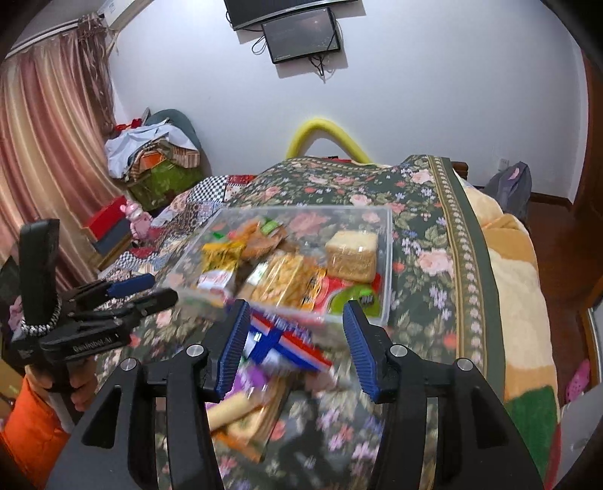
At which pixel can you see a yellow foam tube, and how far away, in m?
(325, 127), 1.249 m

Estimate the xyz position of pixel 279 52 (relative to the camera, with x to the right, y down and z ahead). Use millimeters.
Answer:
(-82, -1073, 929)

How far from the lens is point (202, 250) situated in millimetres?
308

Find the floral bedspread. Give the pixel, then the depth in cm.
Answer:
(422,226), 33.3 cm

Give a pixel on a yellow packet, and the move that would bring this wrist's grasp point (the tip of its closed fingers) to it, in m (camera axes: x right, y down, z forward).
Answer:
(220, 256), offset (-0.088, -0.028, 0.136)

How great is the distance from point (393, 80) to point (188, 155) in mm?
1389

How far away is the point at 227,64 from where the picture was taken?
1.08 meters

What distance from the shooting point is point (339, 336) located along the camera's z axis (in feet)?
0.65

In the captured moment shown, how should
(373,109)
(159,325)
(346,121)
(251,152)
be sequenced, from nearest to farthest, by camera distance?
1. (159,325)
2. (373,109)
3. (346,121)
4. (251,152)

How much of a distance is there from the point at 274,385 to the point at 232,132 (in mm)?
1614

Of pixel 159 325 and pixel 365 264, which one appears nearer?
pixel 365 264

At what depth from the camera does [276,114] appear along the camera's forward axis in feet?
4.20

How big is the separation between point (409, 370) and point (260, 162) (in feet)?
5.39

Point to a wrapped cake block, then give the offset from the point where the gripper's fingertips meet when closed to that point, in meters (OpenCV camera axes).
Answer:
(352,256), offset (0.060, -0.029, 0.107)

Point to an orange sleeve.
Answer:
(29, 422)

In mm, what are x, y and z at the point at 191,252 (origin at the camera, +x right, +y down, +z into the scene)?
(-138, 3, 291)

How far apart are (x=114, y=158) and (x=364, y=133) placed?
1.74 metres

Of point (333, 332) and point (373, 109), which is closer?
point (333, 332)

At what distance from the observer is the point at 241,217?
1.119 ft

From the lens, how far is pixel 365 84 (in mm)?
1013

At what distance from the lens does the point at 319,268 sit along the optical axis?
0.27 meters

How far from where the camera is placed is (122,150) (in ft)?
4.06

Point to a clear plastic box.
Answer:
(388, 249)
